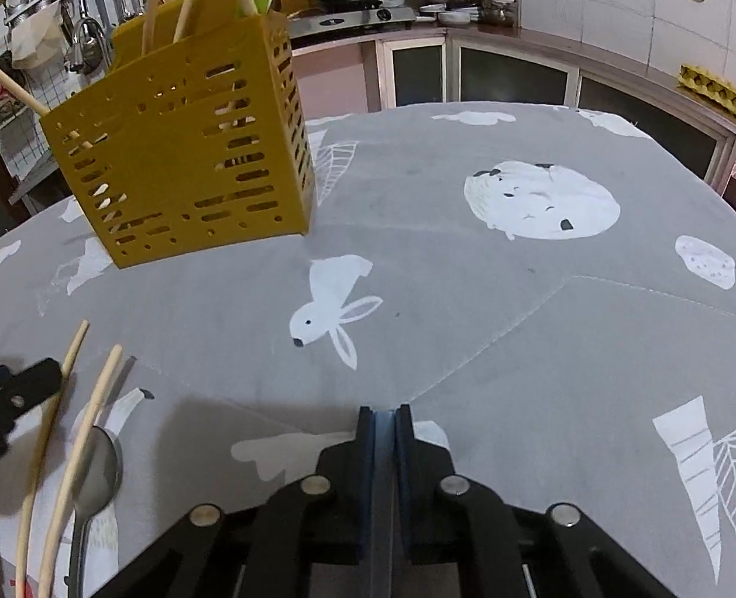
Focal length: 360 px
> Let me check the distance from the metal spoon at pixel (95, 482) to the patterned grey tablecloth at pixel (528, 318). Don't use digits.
Eight inches
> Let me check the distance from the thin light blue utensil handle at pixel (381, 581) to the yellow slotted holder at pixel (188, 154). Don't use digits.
Eight inches
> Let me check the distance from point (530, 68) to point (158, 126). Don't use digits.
Forty-seven inches
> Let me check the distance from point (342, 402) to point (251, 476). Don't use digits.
Two inches
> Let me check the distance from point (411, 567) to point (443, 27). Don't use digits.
Fifty-nine inches
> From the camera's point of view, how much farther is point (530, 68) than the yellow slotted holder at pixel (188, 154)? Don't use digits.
Twenty-nine inches
